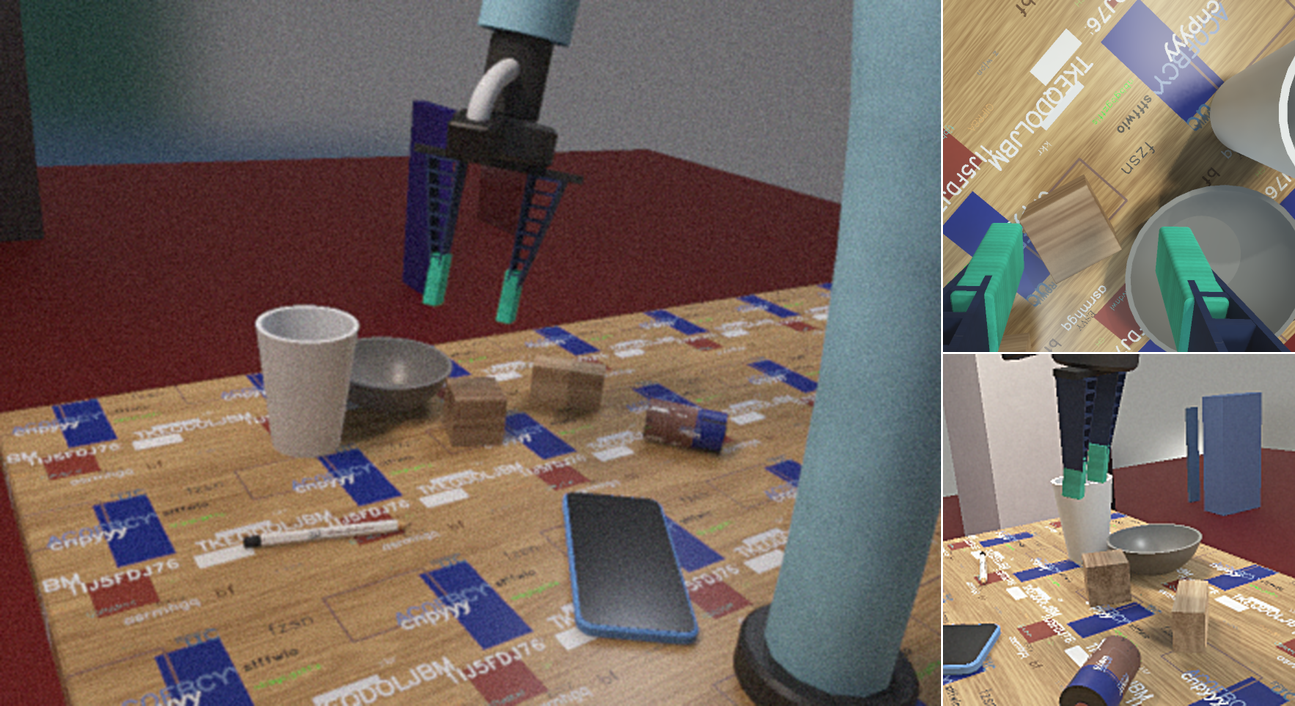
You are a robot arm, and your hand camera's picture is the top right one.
Q: Say whether the block located at (1070, 229) is left of the gripper.
[1] No
[2] Yes
A: 2
Q: Say whether the bowl is left of the gripper.
[1] No
[2] Yes
A: 1
Q: In the direction the fingers point, how far is the bowl ahead of the jaws?
[1] 3cm
[2] 5cm
[3] 10cm
A: 3
Q: What's the forward offset of the block located at (1070, 229) from the fingertips along the tool axis?
[1] 2cm
[2] 1cm
[3] 3cm
[4] 6cm
A: 4
